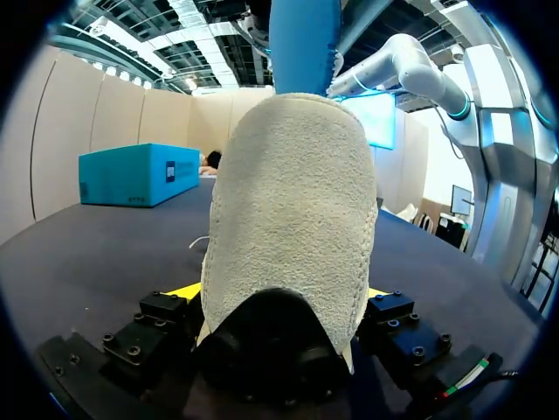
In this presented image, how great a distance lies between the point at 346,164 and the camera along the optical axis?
0.208ft

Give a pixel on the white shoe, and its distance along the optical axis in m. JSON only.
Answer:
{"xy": [288, 219], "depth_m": 0.061}

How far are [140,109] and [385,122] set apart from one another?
2.886 metres

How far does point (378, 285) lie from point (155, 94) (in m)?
2.823

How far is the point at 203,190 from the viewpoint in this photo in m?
0.582

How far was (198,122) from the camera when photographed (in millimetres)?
2262

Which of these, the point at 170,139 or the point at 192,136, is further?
the point at 192,136

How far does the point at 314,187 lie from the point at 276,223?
0.058ft

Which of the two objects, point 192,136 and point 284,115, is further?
point 192,136

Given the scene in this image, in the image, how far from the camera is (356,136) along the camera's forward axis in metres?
0.065

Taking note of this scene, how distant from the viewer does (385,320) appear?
0.190ft

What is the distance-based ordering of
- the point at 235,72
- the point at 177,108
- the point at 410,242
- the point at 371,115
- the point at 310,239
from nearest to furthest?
the point at 310,239, the point at 410,242, the point at 371,115, the point at 177,108, the point at 235,72

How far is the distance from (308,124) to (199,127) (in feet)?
9.077

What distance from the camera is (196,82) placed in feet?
12.727

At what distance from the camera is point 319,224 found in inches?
2.37

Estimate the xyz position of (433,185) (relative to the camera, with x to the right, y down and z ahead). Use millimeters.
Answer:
(2514, -457, 2176)

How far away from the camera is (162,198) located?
1.273 feet

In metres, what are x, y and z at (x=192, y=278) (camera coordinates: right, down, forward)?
(-0.078, 0.059, 0.150)
